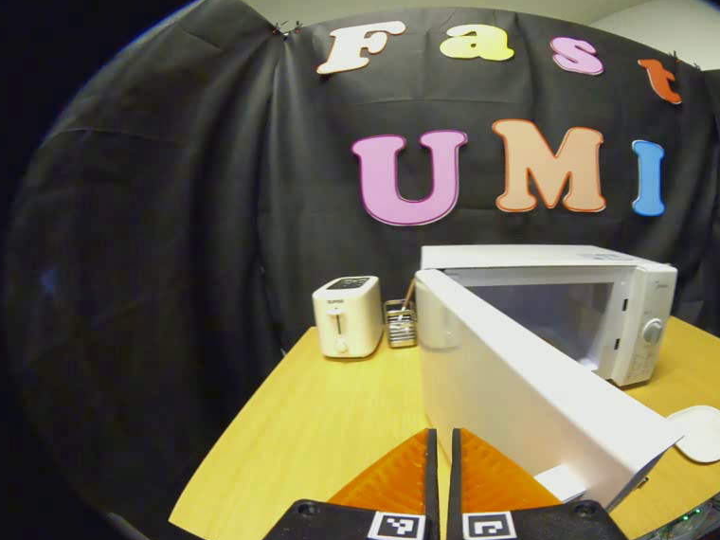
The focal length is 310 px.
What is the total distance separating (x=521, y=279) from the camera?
35.7cm

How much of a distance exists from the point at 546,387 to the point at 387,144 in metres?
0.787

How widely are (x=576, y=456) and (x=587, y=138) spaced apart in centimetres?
90.8

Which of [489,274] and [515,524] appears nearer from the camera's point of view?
[515,524]

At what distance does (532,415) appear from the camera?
0.379 feet

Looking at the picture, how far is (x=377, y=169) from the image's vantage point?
0.776 metres

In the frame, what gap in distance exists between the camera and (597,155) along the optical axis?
60.5cm

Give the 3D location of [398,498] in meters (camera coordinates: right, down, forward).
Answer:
(0.006, 0.086, 0.074)

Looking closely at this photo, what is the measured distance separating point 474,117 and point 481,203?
0.931 ft

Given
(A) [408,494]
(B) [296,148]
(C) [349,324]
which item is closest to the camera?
(A) [408,494]

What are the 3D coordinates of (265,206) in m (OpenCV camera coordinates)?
(-0.281, -0.210, 0.840)

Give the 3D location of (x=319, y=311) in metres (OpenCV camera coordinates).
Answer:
(-0.083, 0.091, 0.600)

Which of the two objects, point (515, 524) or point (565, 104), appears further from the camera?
point (565, 104)

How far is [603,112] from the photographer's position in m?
0.571

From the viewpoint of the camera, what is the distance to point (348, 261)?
0.837 meters

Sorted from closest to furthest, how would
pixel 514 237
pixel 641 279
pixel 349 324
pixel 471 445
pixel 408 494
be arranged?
pixel 408 494 < pixel 471 445 < pixel 641 279 < pixel 349 324 < pixel 514 237

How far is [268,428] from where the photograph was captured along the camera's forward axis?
39.0 centimetres

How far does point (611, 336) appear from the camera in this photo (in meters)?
0.347

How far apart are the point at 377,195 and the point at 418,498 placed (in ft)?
2.557

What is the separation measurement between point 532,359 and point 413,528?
0.404 ft

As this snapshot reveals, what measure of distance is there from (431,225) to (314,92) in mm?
611

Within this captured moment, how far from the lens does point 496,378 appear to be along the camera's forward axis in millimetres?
157

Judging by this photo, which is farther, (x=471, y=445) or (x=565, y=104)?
(x=565, y=104)
